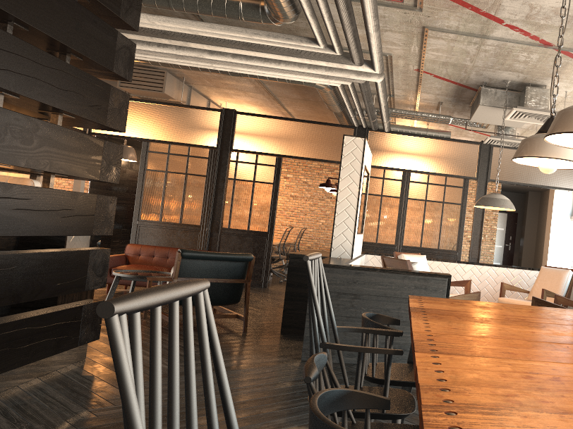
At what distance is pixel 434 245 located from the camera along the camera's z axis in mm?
10059

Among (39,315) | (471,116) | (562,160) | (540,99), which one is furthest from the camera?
(471,116)

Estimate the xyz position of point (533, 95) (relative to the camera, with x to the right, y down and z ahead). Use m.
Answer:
(2.80, -1.43, 6.49)

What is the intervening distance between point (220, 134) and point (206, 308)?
865 centimetres

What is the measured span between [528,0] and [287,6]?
187 cm

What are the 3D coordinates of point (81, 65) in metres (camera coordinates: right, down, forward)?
(-1.31, -1.02, 4.72)

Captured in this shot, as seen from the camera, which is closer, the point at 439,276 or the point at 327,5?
the point at 327,5

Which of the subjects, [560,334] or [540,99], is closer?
[560,334]

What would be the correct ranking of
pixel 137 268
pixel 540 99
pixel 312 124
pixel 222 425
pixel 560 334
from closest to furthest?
pixel 560 334
pixel 222 425
pixel 540 99
pixel 137 268
pixel 312 124

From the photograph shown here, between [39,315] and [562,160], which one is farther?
[39,315]

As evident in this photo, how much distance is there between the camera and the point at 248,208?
1066 centimetres

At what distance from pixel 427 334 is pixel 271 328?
4648 mm

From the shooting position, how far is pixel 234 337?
19.7ft

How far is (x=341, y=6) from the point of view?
4.29 meters

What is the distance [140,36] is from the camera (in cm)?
624

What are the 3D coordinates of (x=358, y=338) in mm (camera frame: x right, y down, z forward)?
(592, 1052, 5046)

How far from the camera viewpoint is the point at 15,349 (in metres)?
4.07

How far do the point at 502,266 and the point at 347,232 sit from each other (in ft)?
10.1

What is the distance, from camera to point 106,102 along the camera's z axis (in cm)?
474

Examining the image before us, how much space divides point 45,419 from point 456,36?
436cm

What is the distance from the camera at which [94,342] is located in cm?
560

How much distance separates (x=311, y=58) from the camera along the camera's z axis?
581 cm

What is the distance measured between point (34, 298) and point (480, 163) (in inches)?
259
